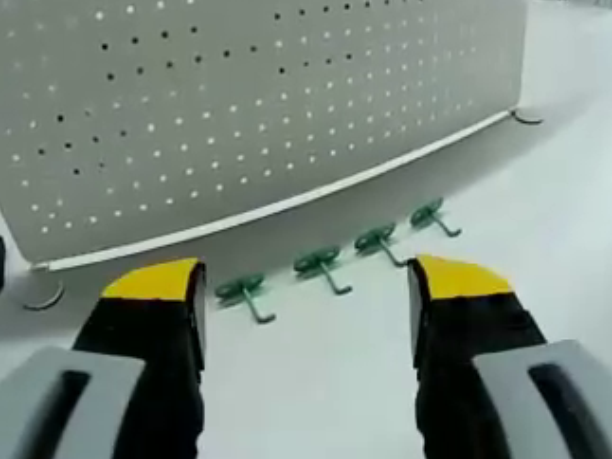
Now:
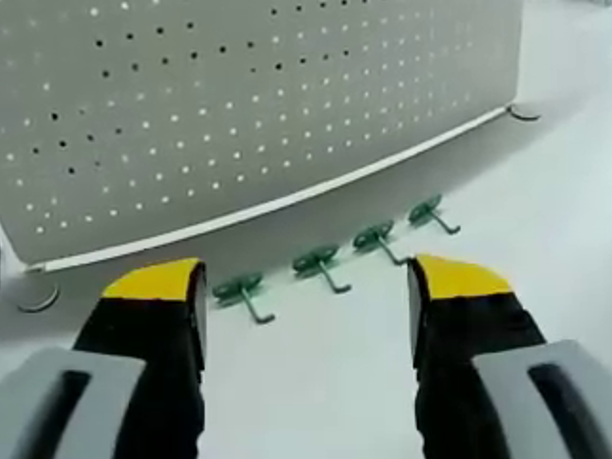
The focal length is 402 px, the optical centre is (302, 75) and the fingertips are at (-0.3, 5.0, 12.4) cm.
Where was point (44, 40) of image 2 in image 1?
[51, 43]
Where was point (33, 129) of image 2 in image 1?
[38, 131]
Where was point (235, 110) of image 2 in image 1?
[239, 114]
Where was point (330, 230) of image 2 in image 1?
[332, 232]
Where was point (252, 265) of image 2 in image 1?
[253, 266]
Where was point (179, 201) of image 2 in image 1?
[182, 203]
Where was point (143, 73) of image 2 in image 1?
[147, 76]
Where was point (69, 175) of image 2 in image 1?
[74, 176]
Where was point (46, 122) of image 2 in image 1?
[52, 124]
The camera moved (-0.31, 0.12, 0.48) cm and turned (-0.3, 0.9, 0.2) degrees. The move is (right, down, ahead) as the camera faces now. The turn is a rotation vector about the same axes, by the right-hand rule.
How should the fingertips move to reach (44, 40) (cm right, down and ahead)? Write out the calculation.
In image 1: (51, 43)
Lens distortion: too large to triangulate
Estimated depth ≈ 26.6 cm
Right of the camera ≈ -20.1 cm
Down from the camera ≈ -2.7 cm
Offset = (right, down, depth) − fingertips = (-20.1, -2.7, 26.6) − (-0.3, 5.0, 12.4) = (-19.8, -7.7, 14.2) cm
Would closing now pinch that exact spot? no
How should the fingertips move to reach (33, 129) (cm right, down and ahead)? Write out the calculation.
In image 1: (38, 131)
Lens distortion: too large to triangulate
Estimated depth ≈ 27.5 cm
Right of the camera ≈ -22.2 cm
Down from the camera ≈ 4.5 cm
Offset = (right, down, depth) − fingertips = (-22.2, 4.5, 27.5) − (-0.3, 5.0, 12.4) = (-21.9, -0.5, 15.1) cm
Would closing now pinch that exact spot? no
